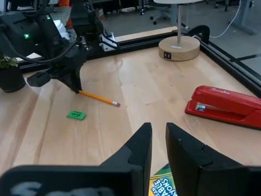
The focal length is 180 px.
Please compute the straight-line distance between point (203, 114) and the pencil at (99, 98).
A: 0.068 metres B: 0.132 metres C: 0.258 metres
Answer: C
Please compute the straight-line distance between point (223, 74) and the red stapler at (236, 108).
A: 0.187 metres B: 0.391 metres C: 0.819 metres
Answer: A
Please compute the straight-line distance between point (62, 68) and point (82, 50).
A: 0.130 metres B: 0.045 metres C: 0.091 metres D: 0.064 metres
Answer: D
Please compute the straight-line distance between point (80, 121) and point (257, 155).
A: 0.232 metres B: 0.359 metres
Answer: B
